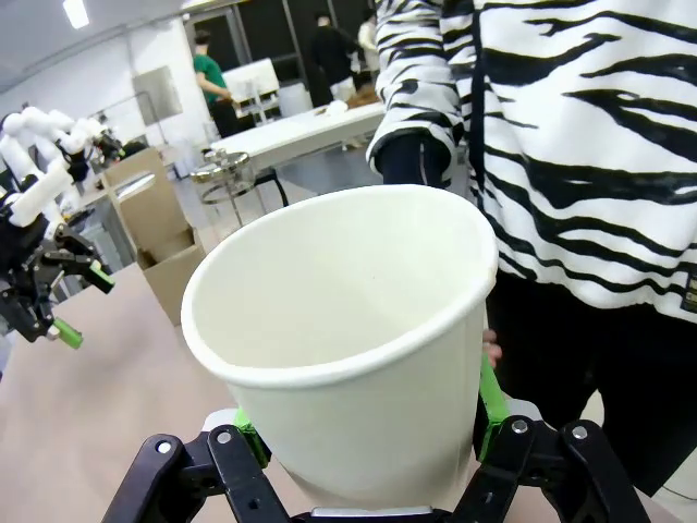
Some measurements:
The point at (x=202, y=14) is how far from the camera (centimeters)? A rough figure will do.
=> 503cm
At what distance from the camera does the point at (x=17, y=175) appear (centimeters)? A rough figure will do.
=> 141cm
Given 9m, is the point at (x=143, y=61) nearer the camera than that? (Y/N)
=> Y
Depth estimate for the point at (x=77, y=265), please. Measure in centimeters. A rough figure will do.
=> 39cm
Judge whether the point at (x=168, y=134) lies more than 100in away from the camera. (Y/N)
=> Y
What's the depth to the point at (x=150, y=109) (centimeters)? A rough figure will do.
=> 522cm
